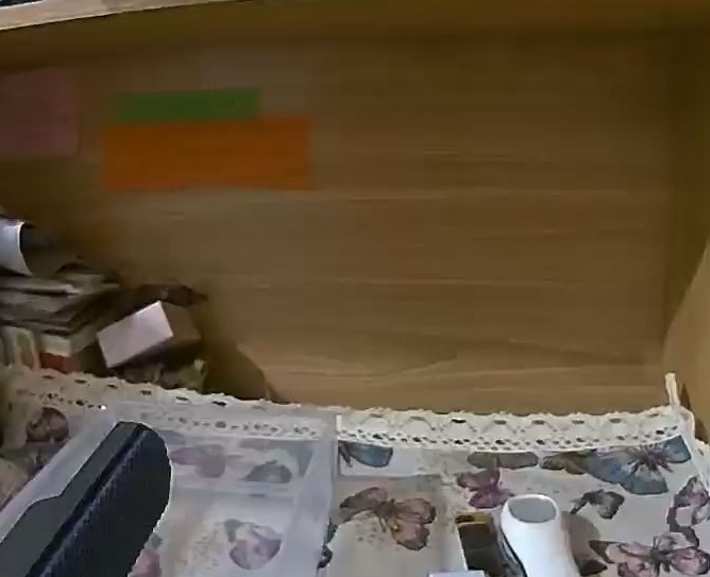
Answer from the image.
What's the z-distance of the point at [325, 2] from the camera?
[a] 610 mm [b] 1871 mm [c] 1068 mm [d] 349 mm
[d]
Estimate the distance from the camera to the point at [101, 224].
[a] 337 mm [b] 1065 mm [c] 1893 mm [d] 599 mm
[d]
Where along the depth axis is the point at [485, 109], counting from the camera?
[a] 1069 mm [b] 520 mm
[b]
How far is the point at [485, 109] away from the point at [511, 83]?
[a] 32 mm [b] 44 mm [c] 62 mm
[a]
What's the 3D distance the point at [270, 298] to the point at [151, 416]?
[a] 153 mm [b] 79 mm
[a]
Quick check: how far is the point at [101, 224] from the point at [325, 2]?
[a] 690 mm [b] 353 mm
[b]
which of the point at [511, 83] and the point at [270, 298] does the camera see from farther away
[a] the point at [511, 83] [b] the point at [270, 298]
[b]
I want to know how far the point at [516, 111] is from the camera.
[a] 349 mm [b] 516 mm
[b]
